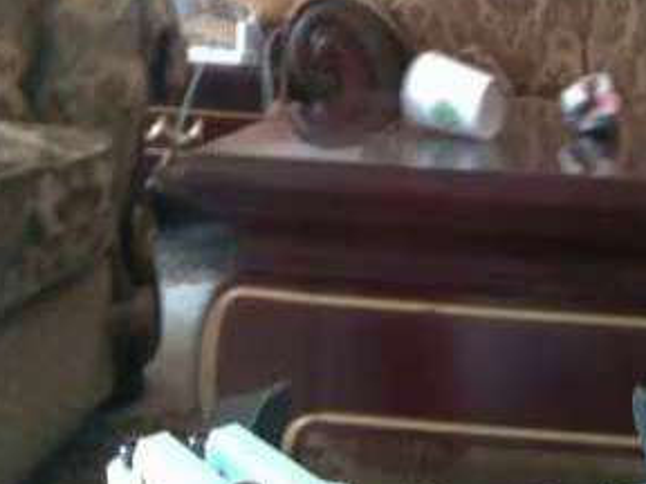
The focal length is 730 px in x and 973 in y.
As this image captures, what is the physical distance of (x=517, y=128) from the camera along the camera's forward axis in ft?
2.894

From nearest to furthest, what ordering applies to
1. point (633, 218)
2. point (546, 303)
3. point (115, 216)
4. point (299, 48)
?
point (633, 218) → point (546, 303) → point (115, 216) → point (299, 48)

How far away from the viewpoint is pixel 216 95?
205.4 centimetres

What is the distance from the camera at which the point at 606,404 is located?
27.24 inches

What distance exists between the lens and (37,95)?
56.07 inches

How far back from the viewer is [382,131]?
841 mm

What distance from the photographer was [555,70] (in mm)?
2267

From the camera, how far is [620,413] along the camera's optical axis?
68.9 cm

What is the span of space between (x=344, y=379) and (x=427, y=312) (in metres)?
0.099

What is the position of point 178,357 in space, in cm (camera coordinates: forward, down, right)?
(179.3, 19.8, -33.3)

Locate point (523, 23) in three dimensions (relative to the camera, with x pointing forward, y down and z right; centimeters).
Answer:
(229.8, -53.9, 65.6)

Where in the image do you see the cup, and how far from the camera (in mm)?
(454,95), 811 mm

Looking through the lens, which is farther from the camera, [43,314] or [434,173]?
[43,314]

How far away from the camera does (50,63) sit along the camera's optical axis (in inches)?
56.36

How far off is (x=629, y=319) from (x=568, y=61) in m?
1.744

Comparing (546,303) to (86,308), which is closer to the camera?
(546,303)

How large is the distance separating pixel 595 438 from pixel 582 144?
0.254m

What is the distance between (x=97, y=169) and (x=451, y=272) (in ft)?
2.529
